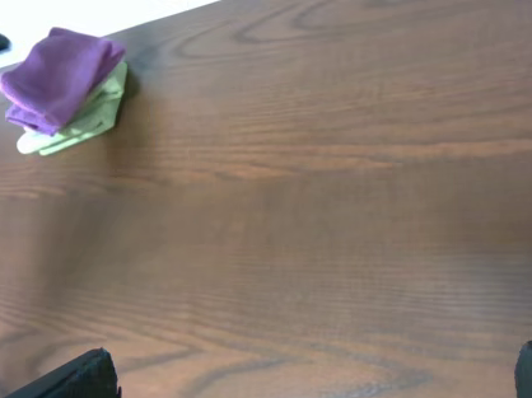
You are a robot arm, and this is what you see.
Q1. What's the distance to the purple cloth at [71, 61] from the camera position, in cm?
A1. 55.1 cm

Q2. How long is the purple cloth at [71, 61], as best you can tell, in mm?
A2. 160 mm

